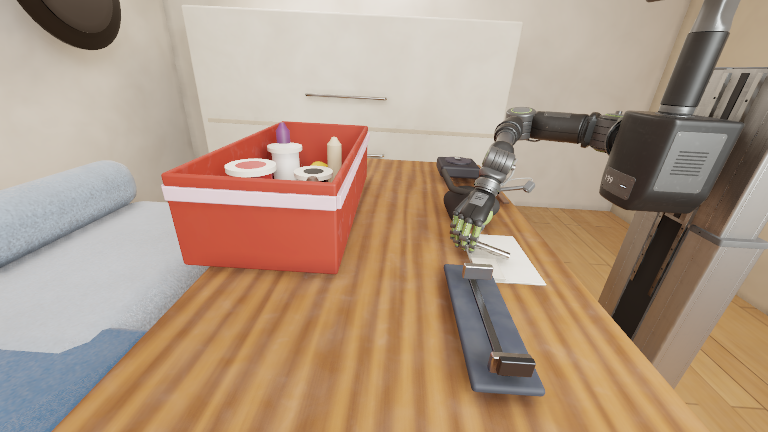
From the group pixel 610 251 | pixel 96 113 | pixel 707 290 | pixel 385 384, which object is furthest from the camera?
pixel 610 251

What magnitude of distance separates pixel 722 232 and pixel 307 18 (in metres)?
2.23

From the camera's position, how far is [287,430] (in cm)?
38.8

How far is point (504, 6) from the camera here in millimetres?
2379

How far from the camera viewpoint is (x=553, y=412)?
0.43 meters

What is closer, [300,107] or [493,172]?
[493,172]

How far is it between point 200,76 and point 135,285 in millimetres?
1813

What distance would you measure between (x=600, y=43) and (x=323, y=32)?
213.3 centimetres

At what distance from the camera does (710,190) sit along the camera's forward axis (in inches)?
27.25

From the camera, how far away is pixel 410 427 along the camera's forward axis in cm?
39.9

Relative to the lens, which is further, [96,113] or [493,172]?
[96,113]

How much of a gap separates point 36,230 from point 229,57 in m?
1.57

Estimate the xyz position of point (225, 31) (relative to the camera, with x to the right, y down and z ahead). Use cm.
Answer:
(-104.3, -121.5, 206.6)

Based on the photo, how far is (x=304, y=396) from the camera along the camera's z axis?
0.43 meters

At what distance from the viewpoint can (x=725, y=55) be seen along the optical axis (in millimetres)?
2048

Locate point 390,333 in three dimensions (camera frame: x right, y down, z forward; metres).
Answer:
(0.011, 0.202, 0.540)

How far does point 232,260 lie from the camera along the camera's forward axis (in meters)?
0.68

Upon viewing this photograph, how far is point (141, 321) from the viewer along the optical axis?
2.808ft

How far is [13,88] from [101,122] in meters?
0.47

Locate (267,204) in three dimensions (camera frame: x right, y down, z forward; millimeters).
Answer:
(-227, -22, 612)

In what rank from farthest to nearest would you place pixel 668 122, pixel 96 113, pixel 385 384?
pixel 96 113
pixel 668 122
pixel 385 384

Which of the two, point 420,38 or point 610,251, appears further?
point 610,251

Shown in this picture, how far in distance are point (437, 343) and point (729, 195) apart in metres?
0.73
